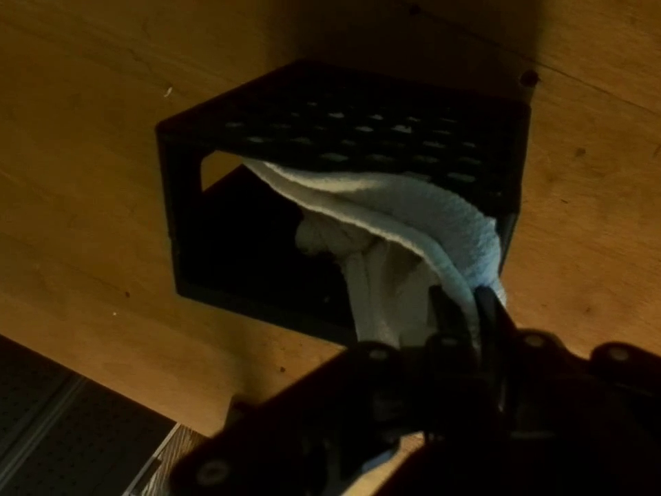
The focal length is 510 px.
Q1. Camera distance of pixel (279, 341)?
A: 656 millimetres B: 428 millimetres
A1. B

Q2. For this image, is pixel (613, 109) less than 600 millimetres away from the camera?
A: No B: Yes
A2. B

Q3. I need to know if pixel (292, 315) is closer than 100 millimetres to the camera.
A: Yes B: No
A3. B

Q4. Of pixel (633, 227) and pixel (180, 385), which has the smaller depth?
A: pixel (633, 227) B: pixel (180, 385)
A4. A

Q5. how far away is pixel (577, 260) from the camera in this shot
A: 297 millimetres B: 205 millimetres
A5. A

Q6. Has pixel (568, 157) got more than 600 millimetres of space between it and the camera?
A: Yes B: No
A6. B

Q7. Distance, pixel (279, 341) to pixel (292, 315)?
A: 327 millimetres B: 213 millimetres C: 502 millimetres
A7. B

